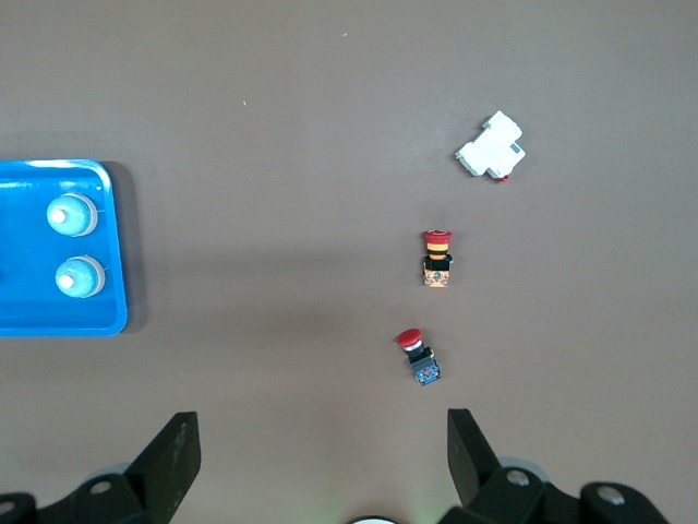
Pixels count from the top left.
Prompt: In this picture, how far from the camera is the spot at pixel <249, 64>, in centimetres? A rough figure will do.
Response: Looks like 58 centimetres.

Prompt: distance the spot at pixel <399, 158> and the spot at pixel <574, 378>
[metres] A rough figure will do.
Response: It's about 0.42 metres.

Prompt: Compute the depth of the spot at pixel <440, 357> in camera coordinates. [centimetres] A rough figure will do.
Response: Around 64 centimetres.

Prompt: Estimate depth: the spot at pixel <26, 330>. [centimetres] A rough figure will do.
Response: About 64 centimetres from the camera.

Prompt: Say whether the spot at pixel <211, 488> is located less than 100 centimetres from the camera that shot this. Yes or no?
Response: Yes.

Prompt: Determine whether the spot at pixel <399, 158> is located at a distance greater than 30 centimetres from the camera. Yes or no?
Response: Yes.

